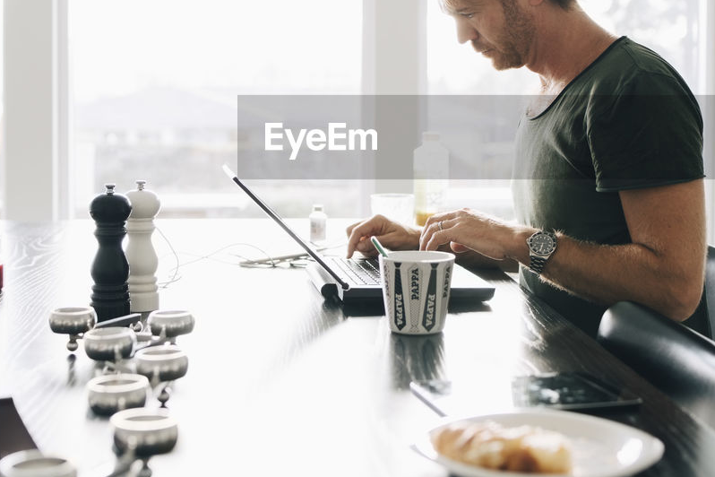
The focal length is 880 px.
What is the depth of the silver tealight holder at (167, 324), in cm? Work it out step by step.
Edges: (147, 326), (194, 326)
Real size ~ 5.6 cm
Size in pixels = 194 - 147 = 47 px
Depth = focal length * real size / size in pixels = 880 * 5.6 / 47 = 104.9 cm
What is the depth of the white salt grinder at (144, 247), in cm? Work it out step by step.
Edges: (143, 180), (141, 313)
Real size ~ 19.1 cm
Size in pixels = sqrt((143 - 141)**2 + (313 - 180)**2) = 133 px
Depth = focal length * real size / size in pixels = 880 * 19.1 / 133 = 126.4 cm
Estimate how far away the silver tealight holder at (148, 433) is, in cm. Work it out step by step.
Edges: (112, 432), (178, 432)
Real size ~ 5.1 cm
Size in pixels = 178 - 112 = 66 px
Depth = focal length * real size / size in pixels = 880 * 5.1 / 66 = 68.0 cm
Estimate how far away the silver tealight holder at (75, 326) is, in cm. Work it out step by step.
Edges: (48, 322), (96, 322)
Real size ~ 5.7 cm
Size in pixels = 96 - 48 = 48 px
Depth = focal length * real size / size in pixels = 880 * 5.7 / 48 = 104.5 cm
